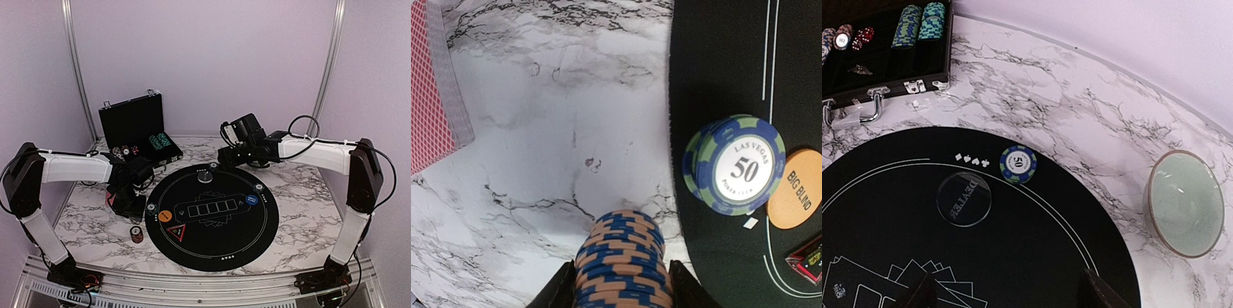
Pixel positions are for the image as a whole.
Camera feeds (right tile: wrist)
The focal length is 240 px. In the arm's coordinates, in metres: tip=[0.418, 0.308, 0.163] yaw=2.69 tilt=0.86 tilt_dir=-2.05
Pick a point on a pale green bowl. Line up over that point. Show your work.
Pale green bowl: at (1184, 204)
Spot straight below the gripper: (1003, 272)
Offset right in the picture ≈ 0.222 m
Offset up in the picture ≈ 0.055 m
Picture right, in the arm's axes = (cos(yaw), sin(yaw)) = (cos(2.69), sin(2.69)) = (-0.900, 0.436)
Picture up, in the arm's axes = (-sin(yaw), cos(yaw)) = (-0.436, -0.900)
Move = offset right × picture right + offset up × picture up = 0.222 × (-0.900, 0.436) + 0.055 × (-0.436, -0.900) = (-0.224, 0.047) m
Goal = tip + move = (0.418, 0.308) + (-0.224, 0.047) = (0.194, 0.355) m
Distance to move = √((-0.224)² + 0.047²) = 0.229 m
Lined up already (within 0.02 m)? 0.229 ≥ 0.02, so no
